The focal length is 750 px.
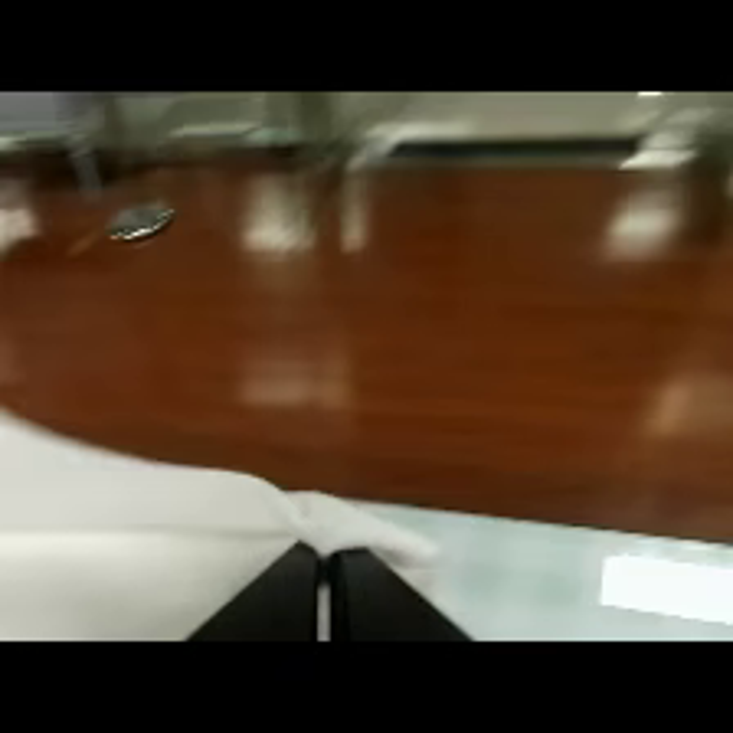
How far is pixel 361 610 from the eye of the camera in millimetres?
146
